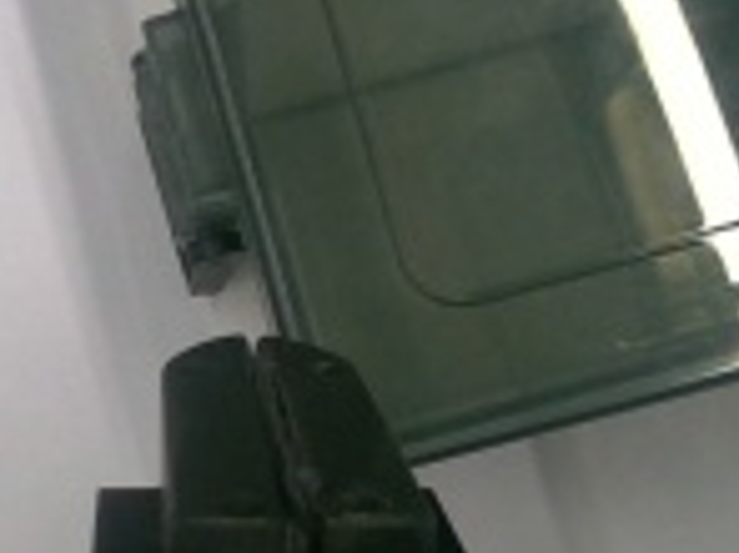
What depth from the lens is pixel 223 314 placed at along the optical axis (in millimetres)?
153

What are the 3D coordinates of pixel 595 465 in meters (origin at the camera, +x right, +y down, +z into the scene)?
(0.030, 0.026, 0.154)

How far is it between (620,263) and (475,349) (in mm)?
17

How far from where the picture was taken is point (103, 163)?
154 millimetres

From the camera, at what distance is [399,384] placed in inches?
4.03

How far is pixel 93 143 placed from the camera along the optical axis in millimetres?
155

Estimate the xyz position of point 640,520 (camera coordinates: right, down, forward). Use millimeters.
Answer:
(35, 33, 153)

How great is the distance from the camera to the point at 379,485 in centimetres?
8.1

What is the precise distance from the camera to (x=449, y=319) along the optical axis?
0.113 meters

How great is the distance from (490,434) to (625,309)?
0.018 metres

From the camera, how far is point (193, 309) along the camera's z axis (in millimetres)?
152

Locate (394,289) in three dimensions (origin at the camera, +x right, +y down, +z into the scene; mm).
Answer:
(2, 1, 113)

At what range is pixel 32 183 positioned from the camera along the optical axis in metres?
0.153

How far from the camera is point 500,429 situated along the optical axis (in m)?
0.110

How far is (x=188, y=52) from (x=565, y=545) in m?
0.082
